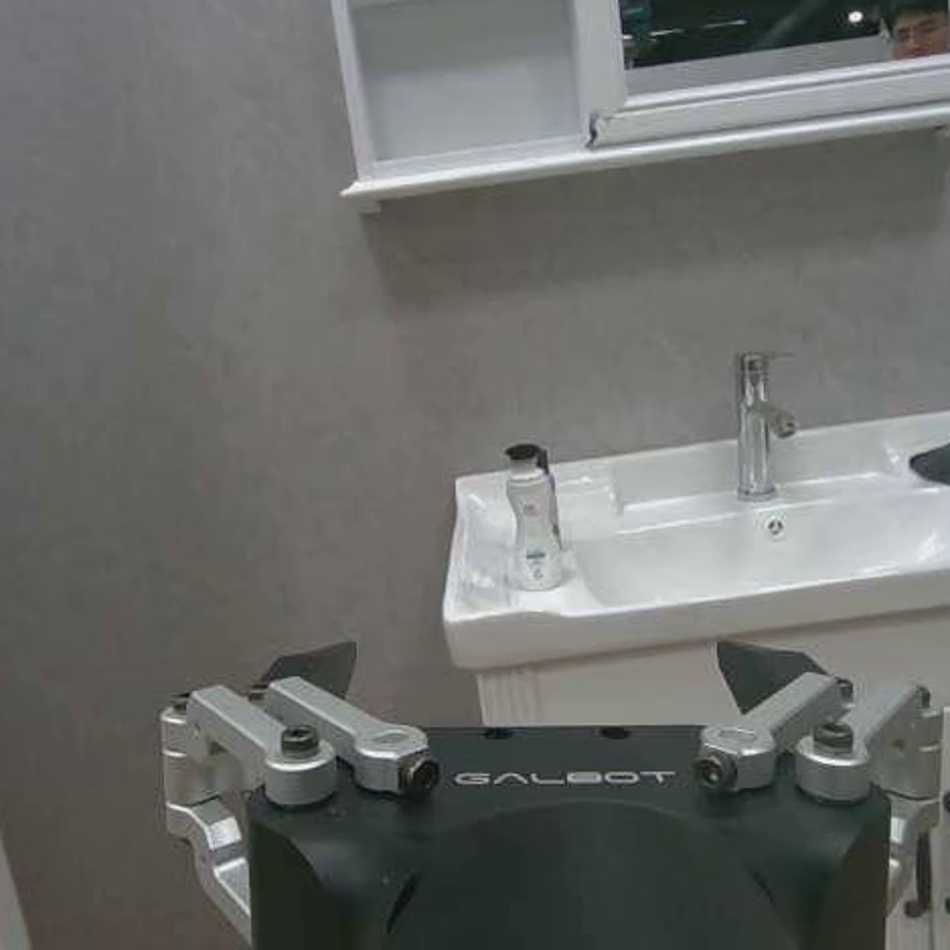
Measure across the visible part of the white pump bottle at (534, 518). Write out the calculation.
Real span ≈ 14.5 cm
Endpoints: (531, 443), (538, 589)
Apparent span = √((538 − 531)² + (589 − 443)²) = 146 px
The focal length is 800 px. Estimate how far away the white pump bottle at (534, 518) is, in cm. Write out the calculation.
Depth = focal length × real span / apparent span = 800 × 14.5 / 146 = 79.5 cm
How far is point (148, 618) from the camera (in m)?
1.12
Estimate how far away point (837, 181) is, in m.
1.04
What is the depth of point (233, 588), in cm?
111.8
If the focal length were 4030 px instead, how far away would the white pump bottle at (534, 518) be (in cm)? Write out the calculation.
Depth = focal length × real span / apparent span = 4030 × 14.5 / 146 = 400.2 cm
